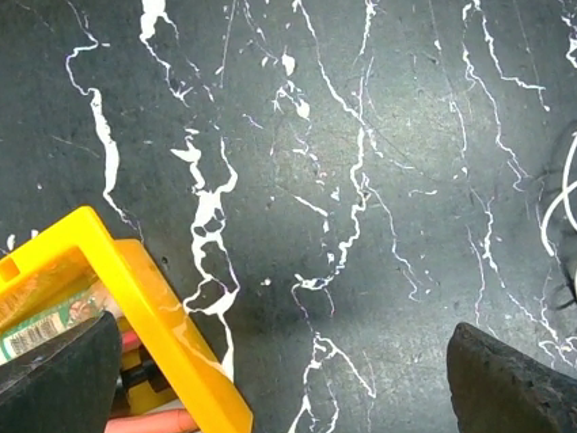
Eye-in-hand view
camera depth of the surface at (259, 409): 11 inches.
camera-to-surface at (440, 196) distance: 11 inches.
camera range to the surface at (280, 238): 11 inches.
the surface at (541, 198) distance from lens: 11 inches.
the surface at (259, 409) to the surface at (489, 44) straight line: 8 inches.
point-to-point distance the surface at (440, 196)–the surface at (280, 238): 3 inches.
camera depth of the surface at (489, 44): 11 inches.
